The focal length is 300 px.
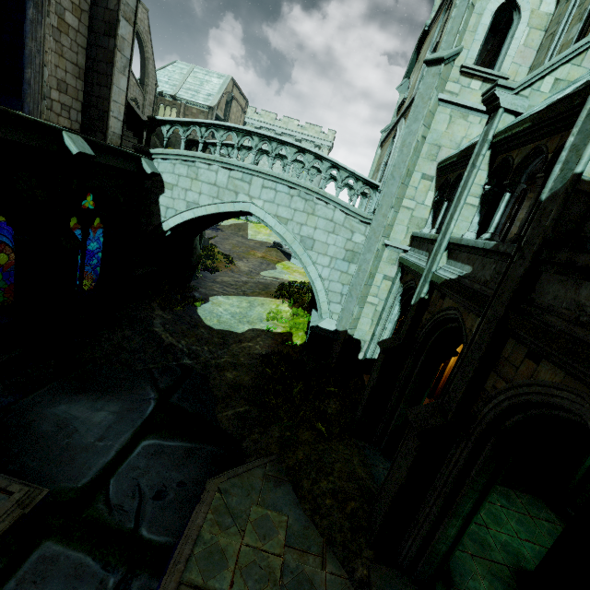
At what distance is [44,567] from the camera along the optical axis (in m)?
4.59

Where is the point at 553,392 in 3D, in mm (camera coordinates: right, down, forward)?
(3133, 1178, 3574)

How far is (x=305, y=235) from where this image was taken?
11.2m

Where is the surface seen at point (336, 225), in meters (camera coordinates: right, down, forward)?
(1.53, -2.59, 10.98)

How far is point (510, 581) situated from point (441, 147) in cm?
1135

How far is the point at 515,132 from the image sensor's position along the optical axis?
5805mm

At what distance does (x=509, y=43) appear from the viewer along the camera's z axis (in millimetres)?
8922

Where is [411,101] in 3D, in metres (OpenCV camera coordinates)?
(4.21, -6.97, 10.65)

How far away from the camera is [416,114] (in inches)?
371

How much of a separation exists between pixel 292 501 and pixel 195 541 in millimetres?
2119

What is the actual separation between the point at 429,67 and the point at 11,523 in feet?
47.9

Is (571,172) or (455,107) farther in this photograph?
(455,107)

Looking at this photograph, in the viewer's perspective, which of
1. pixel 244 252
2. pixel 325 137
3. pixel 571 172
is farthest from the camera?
pixel 325 137

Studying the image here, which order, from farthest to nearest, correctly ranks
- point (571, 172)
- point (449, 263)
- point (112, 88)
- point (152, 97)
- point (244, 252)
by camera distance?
point (152, 97) > point (244, 252) > point (112, 88) > point (449, 263) > point (571, 172)

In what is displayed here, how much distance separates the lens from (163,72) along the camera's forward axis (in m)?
44.7

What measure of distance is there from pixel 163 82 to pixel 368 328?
51366mm

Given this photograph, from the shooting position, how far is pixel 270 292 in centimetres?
1909

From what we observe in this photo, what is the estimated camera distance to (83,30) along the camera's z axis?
32.7 feet

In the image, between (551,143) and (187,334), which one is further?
(187,334)

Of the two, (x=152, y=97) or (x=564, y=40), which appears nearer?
(x=564, y=40)

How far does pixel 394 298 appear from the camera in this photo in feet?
35.2

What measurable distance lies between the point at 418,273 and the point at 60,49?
13.3m

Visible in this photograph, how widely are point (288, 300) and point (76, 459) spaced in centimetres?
1222
